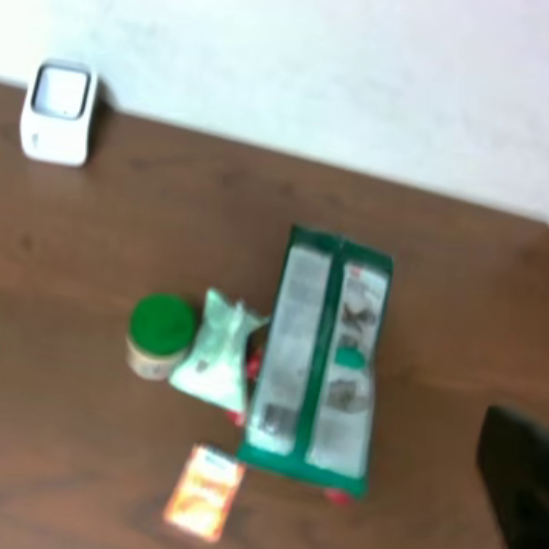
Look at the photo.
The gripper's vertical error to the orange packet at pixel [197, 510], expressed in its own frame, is 350 millimeters down.
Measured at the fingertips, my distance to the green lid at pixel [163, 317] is 415 millimeters.
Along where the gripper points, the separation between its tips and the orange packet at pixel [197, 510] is 278 millimeters.
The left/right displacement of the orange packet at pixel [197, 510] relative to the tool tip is 23 millimeters to the left.
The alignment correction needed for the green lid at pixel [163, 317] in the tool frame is 58 millimeters to the left and 181 millimeters down.
